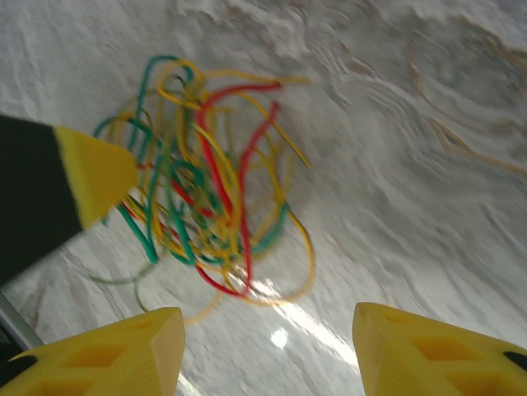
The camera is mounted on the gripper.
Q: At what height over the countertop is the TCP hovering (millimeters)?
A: 71 mm.
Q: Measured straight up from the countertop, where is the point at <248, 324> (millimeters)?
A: 0 mm.
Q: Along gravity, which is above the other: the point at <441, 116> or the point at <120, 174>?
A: The point at <120, 174>.
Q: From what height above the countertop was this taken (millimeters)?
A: 156 mm.
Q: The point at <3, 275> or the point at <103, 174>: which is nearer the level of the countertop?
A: The point at <103, 174>.
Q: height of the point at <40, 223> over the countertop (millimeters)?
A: 97 mm.
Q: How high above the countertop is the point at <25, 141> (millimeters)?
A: 101 mm.
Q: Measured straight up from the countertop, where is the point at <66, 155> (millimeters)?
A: 90 mm.
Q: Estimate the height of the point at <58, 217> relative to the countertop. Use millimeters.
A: 92 mm.
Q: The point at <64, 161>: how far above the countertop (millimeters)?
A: 91 mm.
